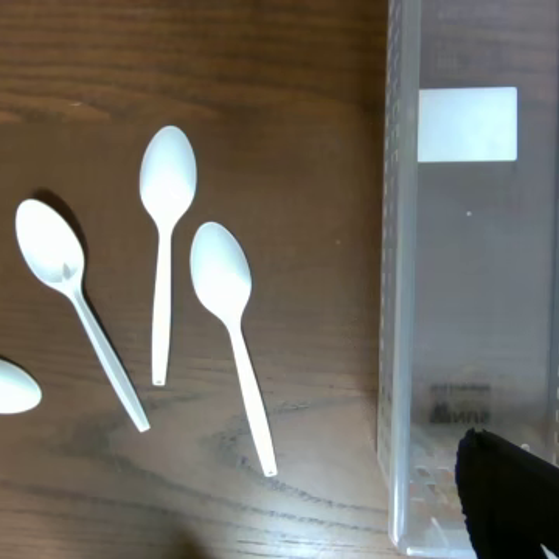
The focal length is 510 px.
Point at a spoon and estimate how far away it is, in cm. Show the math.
Pixel: (219, 266)
Endpoints: (208, 222), (271, 475)
Apparent span = sqrt((271 - 208)**2 + (475 - 222)**2) = 261 px
True span ~ 17.0 cm
Distance = focal length * true span / apparent span = 510 * 17.0 / 261 = 33.2 cm
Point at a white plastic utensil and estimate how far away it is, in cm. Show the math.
Pixel: (168, 176)
Endpoints: (168, 126), (168, 357)
Apparent span = 357 - 126 = 231 px
True span ~ 15.1 cm
Distance = focal length * true span / apparent span = 510 * 15.1 / 231 = 33.3 cm
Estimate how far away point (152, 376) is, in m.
0.333
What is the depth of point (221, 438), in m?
0.331
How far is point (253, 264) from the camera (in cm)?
32.6
